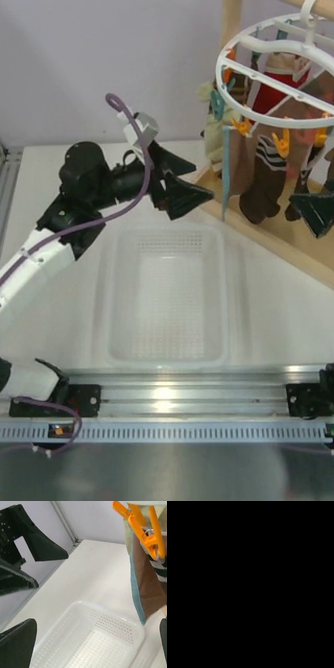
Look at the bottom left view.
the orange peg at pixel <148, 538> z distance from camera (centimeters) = 23.8
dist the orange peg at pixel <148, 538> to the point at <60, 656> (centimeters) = 52.0
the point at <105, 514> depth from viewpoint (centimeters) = 86.0
